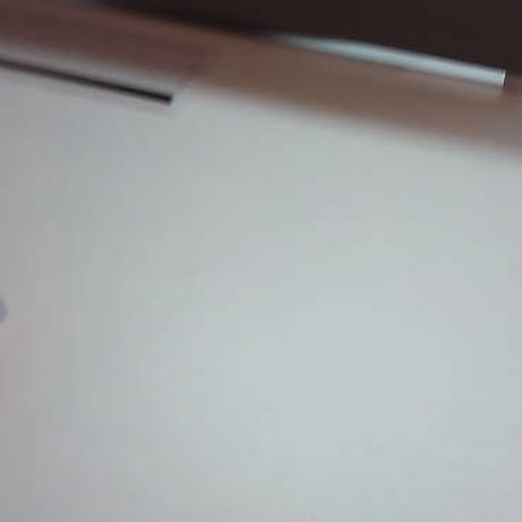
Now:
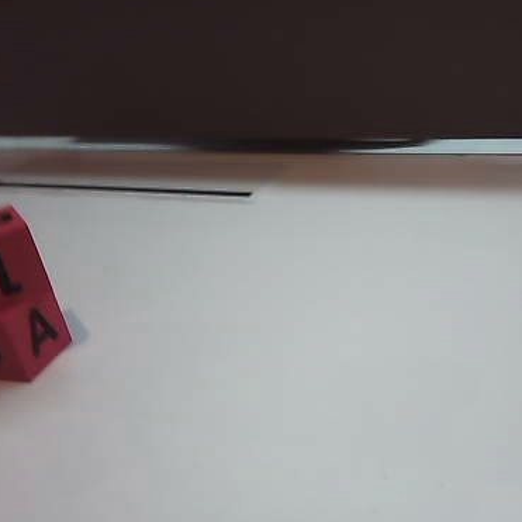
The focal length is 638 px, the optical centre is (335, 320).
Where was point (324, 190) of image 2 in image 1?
[254, 106]
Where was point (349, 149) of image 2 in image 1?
[282, 38]
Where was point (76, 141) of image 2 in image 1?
out of view
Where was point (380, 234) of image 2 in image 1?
[313, 188]
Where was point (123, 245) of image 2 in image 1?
[28, 167]
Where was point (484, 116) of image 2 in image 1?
[433, 38]
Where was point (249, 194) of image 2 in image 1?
[169, 99]
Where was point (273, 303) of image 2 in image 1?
[203, 280]
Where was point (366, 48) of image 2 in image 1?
out of view
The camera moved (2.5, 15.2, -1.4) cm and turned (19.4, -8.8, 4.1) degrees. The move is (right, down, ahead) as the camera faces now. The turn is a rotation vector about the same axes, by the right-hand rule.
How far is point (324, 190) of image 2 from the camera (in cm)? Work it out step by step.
In image 1: (254, 106)
Lens distortion: small
Corrected for the turn = (254, 106) rotated by (-19.4, 8.8, -4.1) degrees = (348, 333)
Disparity in y = 333 − 190 = 143 px
Pixels from centre = 333 − 320 = 13 px
Depth = (focal length × move down − pixels from centre × move ahead) ÷ disparity = (638 × 15.2 − 13 × (-1.4)) ÷ 143 = (9697.6 − (-18.2)) ÷ 143 = 9715.8 ÷ 143 = 67.9 cm
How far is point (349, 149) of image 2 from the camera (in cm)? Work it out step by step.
In image 1: (282, 38)
Lens distortion: small
Corrected for the turn = (282, 38) rotated by (-19.4, 8.8, -4.1) degrees = (370, 272)
Disparity in y = 272 − 149 = 123 px
Pixels from centre = 272 − 320 = -48 px
Depth = (focal length × move down − pixels from centre × move ahead) ÷ disparity = (638 × 15.2 − (-48) × (-1.4)) ÷ 123 = (9697.6 − 67.2) ÷ 123 = 9630.4 ÷ 123 = 78.3 cm
